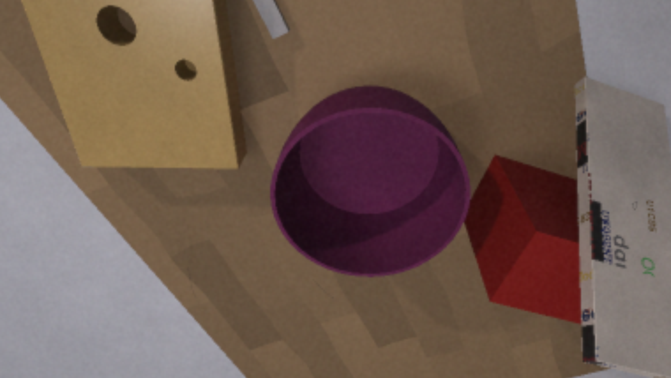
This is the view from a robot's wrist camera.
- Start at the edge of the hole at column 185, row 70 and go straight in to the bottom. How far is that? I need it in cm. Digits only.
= 1.6
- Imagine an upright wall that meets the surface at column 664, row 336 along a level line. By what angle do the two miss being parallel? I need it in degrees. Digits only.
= 34
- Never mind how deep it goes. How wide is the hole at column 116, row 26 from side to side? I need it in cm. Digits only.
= 1.9
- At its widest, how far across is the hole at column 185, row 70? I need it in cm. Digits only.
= 1.1
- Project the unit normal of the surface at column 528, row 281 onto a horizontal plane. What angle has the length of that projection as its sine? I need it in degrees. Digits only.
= 0
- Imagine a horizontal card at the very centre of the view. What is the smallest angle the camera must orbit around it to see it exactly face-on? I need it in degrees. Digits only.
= 32
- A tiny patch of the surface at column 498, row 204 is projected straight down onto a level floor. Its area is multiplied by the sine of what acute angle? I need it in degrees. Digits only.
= 0
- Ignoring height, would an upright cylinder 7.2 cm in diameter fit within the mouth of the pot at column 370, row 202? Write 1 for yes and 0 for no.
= 1
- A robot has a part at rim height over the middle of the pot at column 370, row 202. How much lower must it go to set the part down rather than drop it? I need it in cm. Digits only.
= 5.3
